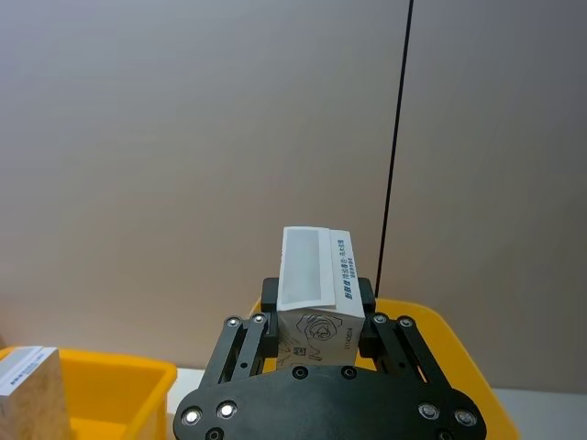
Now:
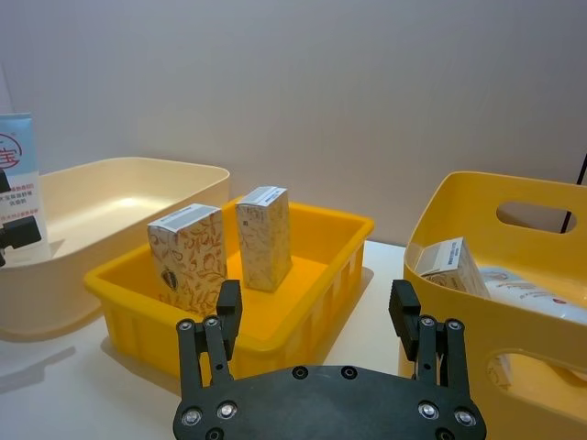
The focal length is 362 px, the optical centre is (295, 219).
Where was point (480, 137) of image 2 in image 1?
hidden
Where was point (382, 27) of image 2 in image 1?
[179, 147]
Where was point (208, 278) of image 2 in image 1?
out of view
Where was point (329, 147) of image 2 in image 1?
[131, 269]
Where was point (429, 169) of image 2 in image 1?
[242, 288]
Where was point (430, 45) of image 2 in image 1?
[229, 168]
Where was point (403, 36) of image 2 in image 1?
[201, 157]
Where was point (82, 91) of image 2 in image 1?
out of view
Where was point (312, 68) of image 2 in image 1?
[103, 184]
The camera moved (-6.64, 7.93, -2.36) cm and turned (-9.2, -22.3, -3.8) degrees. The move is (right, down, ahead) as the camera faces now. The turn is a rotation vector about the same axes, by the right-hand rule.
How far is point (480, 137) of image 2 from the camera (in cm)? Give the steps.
Same point in image 1: hidden, so can't triangulate
Estimated depth ≈ 42.7 cm
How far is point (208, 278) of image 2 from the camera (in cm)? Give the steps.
Same point in image 1: out of view, so can't triangulate
Estimated depth ≈ 33.9 cm
